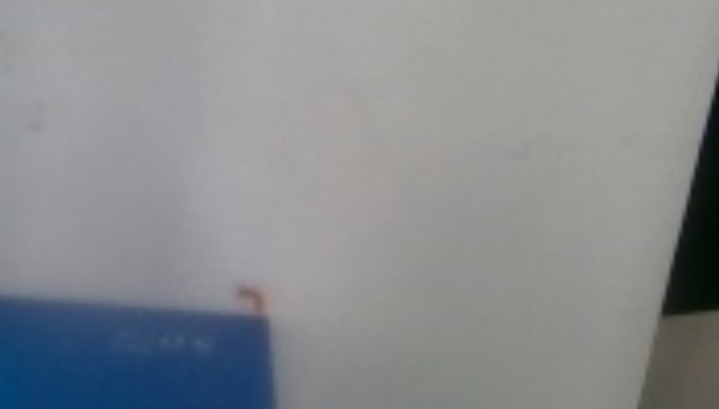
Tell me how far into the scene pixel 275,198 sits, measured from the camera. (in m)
It's roughly 0.30m from the lens.
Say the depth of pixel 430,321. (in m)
Approximately 0.32m.
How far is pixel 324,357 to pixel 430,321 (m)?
Straight line: 0.04m.
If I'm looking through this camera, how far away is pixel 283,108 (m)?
Approximately 0.29m.
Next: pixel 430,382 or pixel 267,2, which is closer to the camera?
Pixel 267,2 is nearer.
